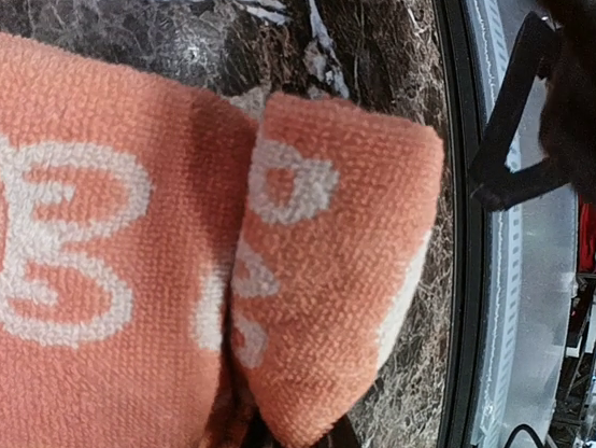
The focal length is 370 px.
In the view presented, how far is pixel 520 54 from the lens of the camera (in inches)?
4.18

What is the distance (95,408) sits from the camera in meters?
0.056

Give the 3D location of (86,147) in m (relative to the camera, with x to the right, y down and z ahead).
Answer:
(-0.035, -0.013, 0.054)

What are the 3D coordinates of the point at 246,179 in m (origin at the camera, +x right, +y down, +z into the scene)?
(-0.010, -0.009, 0.073)

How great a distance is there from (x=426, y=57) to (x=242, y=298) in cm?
16.1

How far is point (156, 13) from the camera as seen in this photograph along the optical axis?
8.2cm

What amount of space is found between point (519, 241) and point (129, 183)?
28.7 cm

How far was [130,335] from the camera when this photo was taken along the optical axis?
0.061m

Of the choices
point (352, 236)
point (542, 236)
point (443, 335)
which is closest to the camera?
point (352, 236)

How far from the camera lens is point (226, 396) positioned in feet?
0.249

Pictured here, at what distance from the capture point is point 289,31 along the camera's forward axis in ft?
0.367

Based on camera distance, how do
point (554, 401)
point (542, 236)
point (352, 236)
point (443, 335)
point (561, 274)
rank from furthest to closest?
point (554, 401) → point (561, 274) → point (542, 236) → point (443, 335) → point (352, 236)

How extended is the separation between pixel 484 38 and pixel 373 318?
0.799 ft

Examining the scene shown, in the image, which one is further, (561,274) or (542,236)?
(561,274)

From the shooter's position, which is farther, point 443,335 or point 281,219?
point 443,335

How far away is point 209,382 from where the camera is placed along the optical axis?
0.070 m

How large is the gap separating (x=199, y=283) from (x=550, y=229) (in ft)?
1.345

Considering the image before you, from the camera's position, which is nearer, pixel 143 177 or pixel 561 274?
pixel 143 177

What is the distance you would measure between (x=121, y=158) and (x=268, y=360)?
4.5 centimetres

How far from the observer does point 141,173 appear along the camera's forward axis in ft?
0.199

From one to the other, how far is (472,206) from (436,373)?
9.8cm

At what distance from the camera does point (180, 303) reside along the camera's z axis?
0.219 feet

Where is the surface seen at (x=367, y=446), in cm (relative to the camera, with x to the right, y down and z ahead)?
(3.2, 10.2, 14.7)
